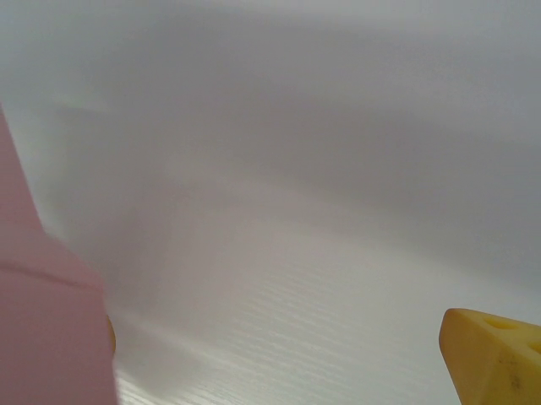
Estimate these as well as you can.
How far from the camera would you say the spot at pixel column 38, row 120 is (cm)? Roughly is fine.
about 33 cm
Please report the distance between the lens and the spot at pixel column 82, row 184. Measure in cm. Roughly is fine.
about 30 cm
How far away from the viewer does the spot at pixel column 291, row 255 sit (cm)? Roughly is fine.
about 25 cm
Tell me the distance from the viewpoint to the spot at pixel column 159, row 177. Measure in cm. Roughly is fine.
about 28 cm
